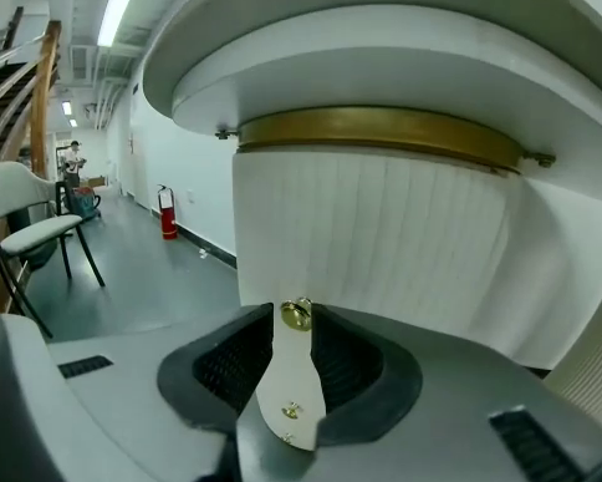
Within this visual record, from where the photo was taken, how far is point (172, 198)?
1.372 metres

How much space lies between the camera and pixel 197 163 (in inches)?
43.29

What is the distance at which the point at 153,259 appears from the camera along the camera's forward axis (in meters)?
1.155

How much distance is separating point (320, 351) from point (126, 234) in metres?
2.199

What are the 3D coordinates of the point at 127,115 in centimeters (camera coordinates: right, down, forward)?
(-293.4, -203.4, 199.7)

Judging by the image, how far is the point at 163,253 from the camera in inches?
49.01

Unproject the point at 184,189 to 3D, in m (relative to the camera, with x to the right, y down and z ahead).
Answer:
(-0.920, -0.386, 1.293)

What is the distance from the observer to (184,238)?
150.3 cm

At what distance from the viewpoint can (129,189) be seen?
2.625 meters

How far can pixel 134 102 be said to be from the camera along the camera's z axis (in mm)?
1678

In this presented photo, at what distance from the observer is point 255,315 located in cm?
9.9

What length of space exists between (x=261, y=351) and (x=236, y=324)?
2.6cm

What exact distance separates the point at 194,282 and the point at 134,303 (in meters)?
0.352

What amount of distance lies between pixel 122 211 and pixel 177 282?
2.239m

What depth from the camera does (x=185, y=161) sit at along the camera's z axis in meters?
1.177

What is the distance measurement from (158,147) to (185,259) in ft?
3.982

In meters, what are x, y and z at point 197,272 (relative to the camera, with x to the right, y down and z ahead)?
(-0.657, 0.211, 1.105)

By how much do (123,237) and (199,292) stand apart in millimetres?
1247
